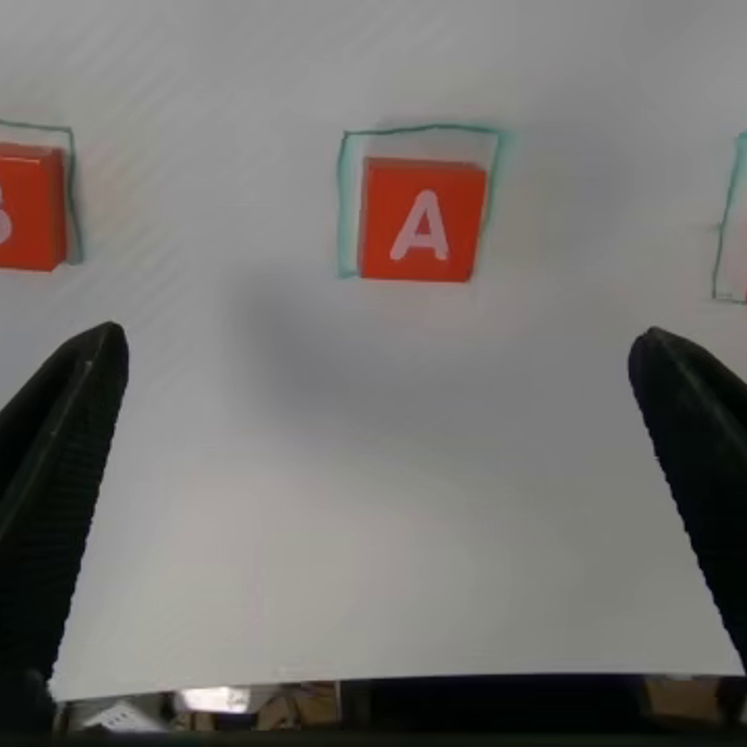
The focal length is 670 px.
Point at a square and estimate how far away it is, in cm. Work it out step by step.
Location: (424, 196)
Opposite edges: (420, 278), (426, 160)
Size in the image = sqrt((426 - 420)^2 + (278 - 160)^2) = 118 px
Real size: about 3.0 cm
Depth = focal length * real size / size in the image = 670 * 3.0 / 118 = 17.0 cm
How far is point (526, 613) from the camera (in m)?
0.251
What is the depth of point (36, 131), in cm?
17.1
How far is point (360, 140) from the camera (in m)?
0.175
